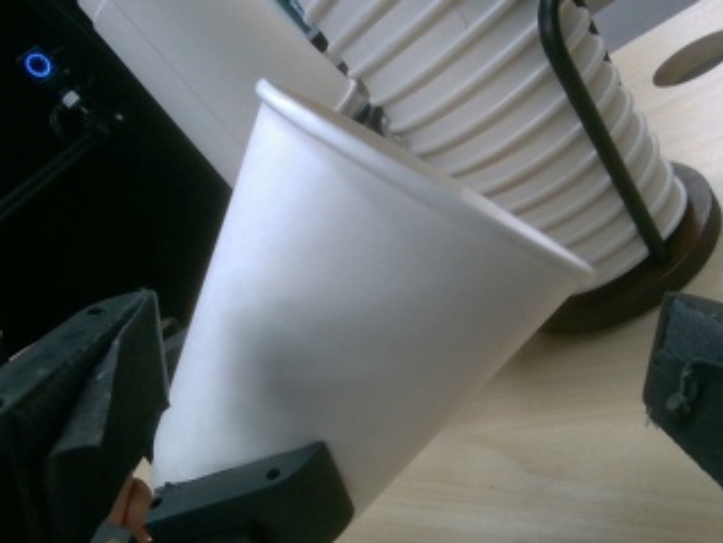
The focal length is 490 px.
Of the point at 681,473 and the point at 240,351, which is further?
the point at 681,473

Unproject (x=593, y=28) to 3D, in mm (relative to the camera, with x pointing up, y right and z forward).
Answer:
(90, 85, 181)

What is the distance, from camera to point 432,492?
0.718ft

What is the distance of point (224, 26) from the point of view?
0.21 metres

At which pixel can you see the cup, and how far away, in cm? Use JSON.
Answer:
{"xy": [353, 329], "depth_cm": 9.9}

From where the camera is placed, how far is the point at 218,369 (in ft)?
0.37

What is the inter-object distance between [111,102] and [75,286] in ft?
1.82

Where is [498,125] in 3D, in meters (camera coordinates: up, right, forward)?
(0.053, 0.049, 0.178)

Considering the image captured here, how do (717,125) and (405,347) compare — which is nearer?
(405,347)

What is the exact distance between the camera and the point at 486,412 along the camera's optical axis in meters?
0.23

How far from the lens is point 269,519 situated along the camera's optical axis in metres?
0.10

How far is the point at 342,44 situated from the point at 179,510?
0.529 feet

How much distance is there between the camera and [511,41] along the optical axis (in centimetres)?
16.4

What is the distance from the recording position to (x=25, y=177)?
1.33 metres

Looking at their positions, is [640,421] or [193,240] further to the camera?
[193,240]

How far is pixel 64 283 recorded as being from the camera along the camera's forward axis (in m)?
1.41

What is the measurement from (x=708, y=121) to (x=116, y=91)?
5.166 feet

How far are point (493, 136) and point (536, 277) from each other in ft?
0.33
